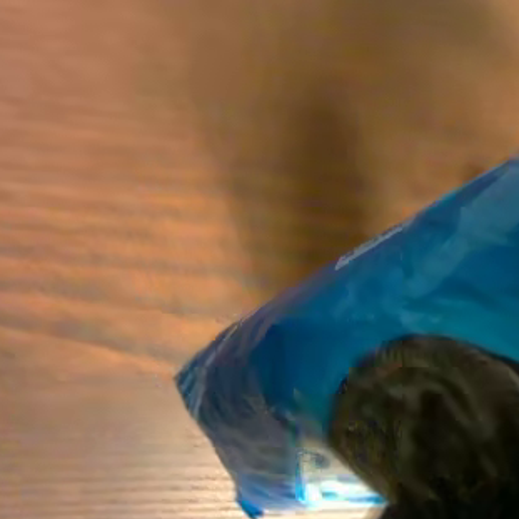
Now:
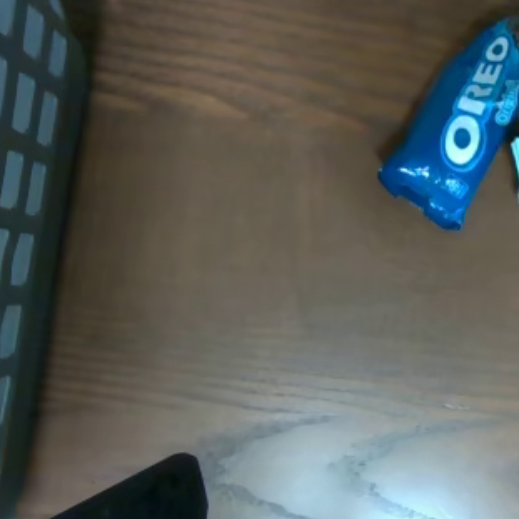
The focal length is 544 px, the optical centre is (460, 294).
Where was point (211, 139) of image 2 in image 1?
out of view
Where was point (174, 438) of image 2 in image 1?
out of view
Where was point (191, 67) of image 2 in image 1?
out of view
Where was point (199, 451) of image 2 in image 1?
out of view
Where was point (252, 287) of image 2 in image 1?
out of view
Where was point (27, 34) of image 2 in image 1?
out of view
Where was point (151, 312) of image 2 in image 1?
out of view
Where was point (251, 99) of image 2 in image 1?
out of view
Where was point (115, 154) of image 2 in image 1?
out of view
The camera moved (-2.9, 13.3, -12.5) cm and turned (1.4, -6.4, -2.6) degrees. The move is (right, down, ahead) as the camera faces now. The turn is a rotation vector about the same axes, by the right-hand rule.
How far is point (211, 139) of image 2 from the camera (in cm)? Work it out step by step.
Same point in image 1: out of view, so can't triangulate
Estimated depth ≈ 32.8 cm
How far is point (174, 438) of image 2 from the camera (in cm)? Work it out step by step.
Same point in image 1: out of view, so can't triangulate
Estimated depth ≈ 32.5 cm
